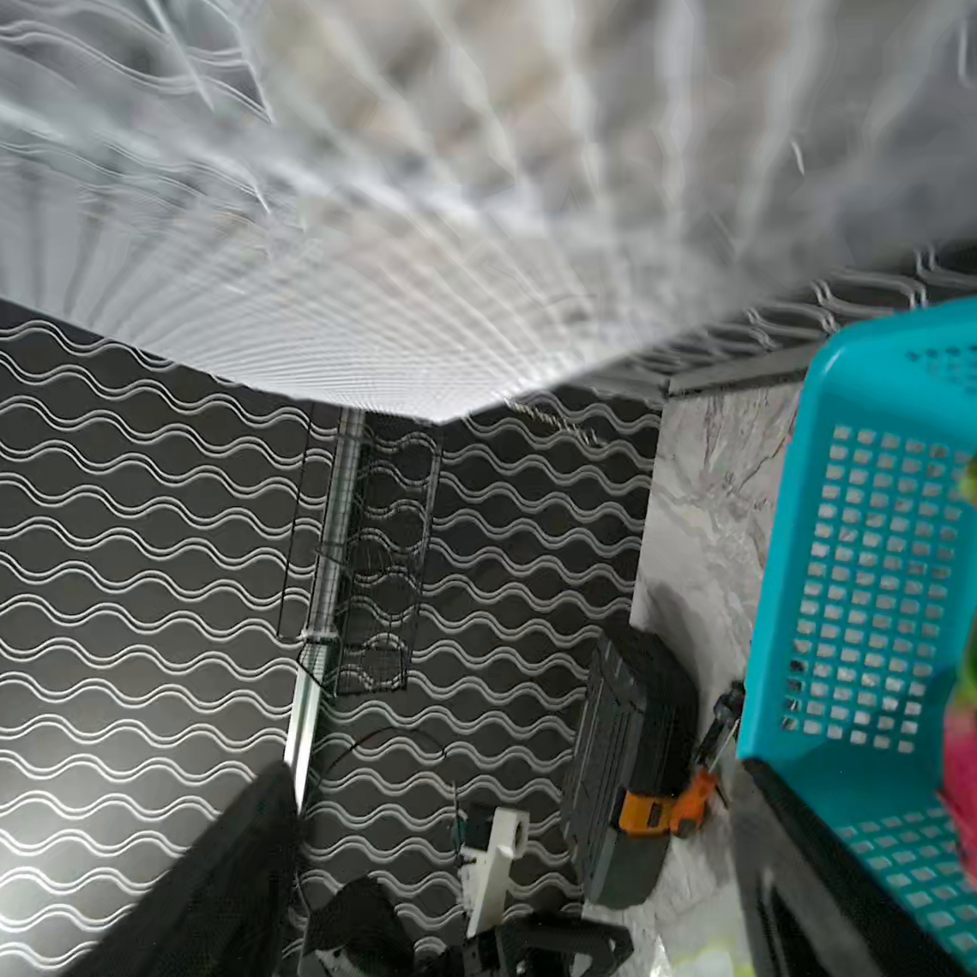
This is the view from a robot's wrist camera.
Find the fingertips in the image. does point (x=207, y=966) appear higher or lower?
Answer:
lower
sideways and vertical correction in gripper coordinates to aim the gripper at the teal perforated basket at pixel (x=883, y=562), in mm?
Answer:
207 millimeters to the right, 105 millimeters down
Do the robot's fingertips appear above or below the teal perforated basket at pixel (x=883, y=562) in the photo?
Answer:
below
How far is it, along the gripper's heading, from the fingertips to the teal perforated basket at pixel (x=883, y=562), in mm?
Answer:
214 millimeters
